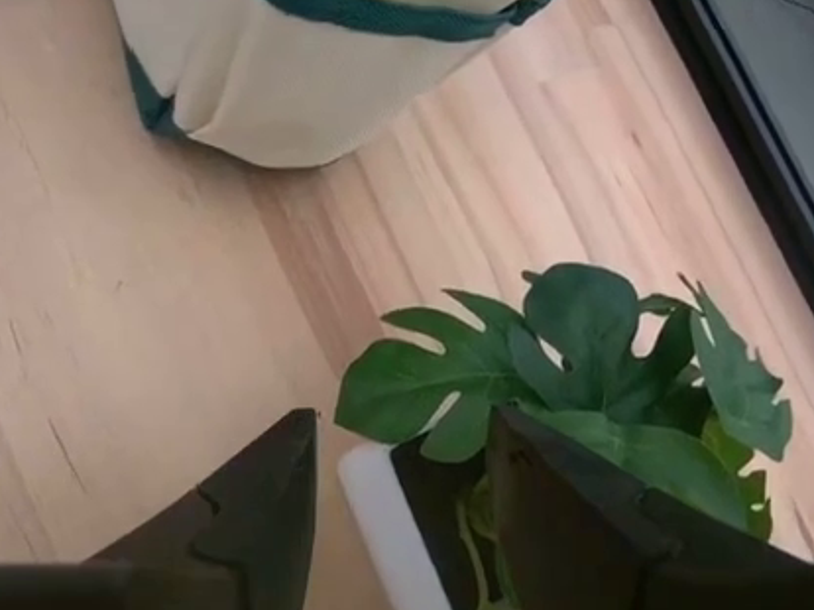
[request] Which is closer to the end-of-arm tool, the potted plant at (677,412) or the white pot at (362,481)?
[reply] The potted plant.
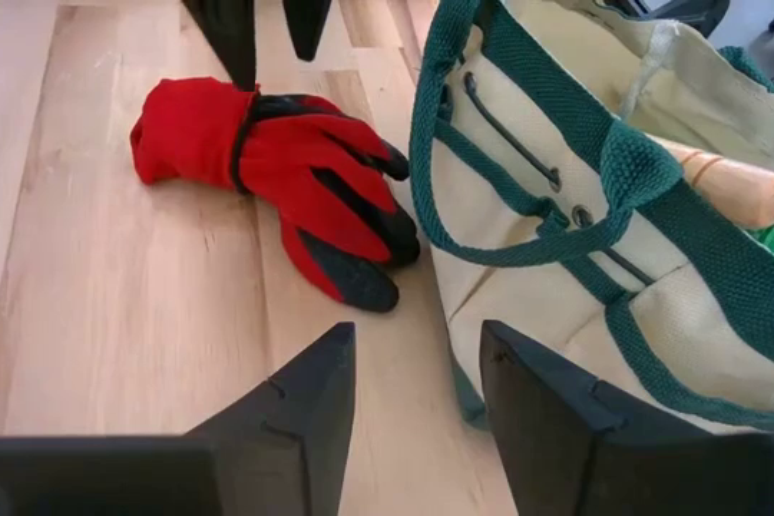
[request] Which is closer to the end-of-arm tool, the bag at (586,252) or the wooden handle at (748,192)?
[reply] The bag.
